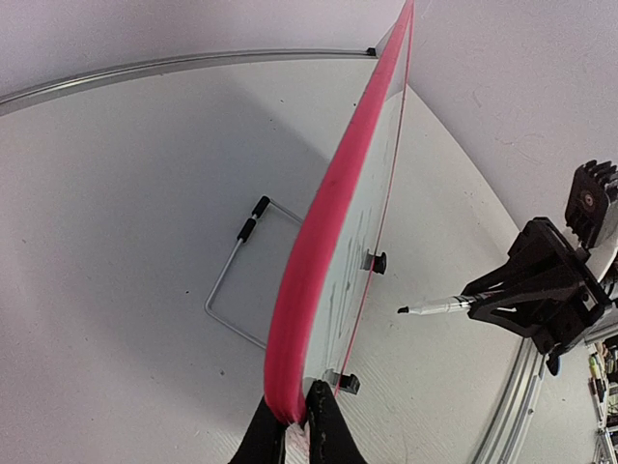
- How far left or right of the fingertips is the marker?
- 0.102 m to the right
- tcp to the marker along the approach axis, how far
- 0.091 m
